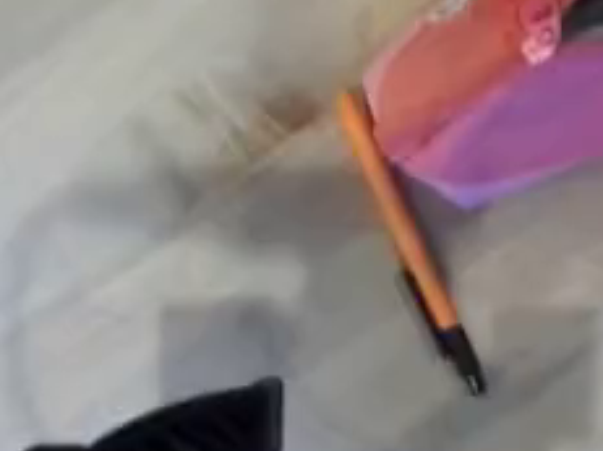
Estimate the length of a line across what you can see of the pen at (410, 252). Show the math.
Actual size ≈ 14.3 cm
Edges: (341, 97), (474, 394)
Size in the image = √((474 − 341)² + (394 − 97)²) = 325 px
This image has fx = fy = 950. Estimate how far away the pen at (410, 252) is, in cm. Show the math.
Depth = focal length × actual size / size in the image = 950 × 14.3 / 325 = 41.8 cm
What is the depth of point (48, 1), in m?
0.411
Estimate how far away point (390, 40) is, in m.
0.416
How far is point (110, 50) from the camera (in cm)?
41.3
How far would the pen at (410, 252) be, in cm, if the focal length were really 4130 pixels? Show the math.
Depth = focal length × actual size / size in the image = 4130 × 14.3 / 325 = 181.7 cm
